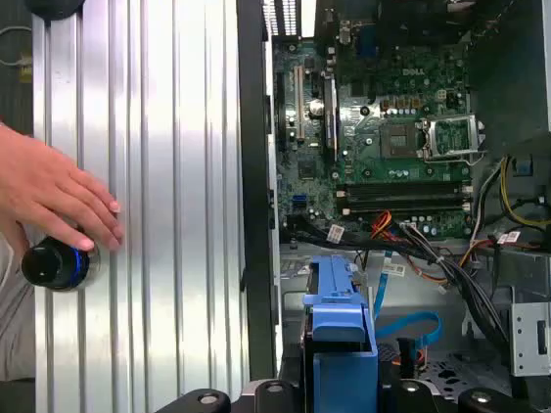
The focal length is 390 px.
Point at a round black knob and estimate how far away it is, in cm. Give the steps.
Position in the image: (56, 263)
Endpoints: (46, 288), (64, 244)
Apparent size = √((64 - 46)² + (288 - 244)²) = 48 px
Physical size ≈ 5.2 cm
Distance from the camera = focal length × physical size / apparent size = 390 × 5.2 / 48 = 42.2 cm
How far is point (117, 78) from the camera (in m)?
0.481
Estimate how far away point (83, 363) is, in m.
0.479
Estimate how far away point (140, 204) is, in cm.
48.0
